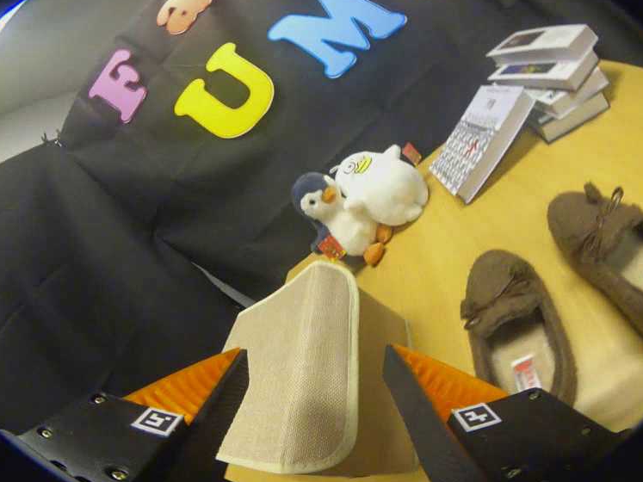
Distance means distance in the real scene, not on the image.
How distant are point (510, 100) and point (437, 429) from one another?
512 millimetres

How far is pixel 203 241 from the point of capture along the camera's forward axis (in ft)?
3.22

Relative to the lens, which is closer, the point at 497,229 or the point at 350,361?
the point at 350,361

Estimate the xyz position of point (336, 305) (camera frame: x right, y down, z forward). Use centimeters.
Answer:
(1.4, 7.0, 26.4)

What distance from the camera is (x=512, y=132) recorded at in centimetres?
34.6

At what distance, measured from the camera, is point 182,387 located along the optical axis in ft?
0.31

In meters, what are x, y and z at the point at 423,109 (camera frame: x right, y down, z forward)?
(0.298, -0.438, 0.703)

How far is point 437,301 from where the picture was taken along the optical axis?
1.201ft

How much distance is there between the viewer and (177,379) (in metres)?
0.10

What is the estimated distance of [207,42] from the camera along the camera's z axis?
624 millimetres

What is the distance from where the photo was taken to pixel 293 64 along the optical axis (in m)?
0.66

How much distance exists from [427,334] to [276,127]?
741mm

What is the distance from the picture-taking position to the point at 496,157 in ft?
1.23

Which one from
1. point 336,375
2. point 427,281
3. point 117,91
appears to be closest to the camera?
point 336,375

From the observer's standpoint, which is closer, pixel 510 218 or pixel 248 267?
pixel 510 218

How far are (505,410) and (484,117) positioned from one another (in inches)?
20.96

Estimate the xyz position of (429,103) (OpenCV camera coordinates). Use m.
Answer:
(0.318, -0.458, 0.690)

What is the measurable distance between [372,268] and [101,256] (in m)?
0.85

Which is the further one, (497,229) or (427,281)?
(427,281)

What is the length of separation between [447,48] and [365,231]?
0.69m

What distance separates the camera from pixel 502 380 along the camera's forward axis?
8.18 inches

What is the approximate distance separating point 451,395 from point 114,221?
1103 mm

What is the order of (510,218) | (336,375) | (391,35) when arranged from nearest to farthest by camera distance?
(336,375) → (510,218) → (391,35)
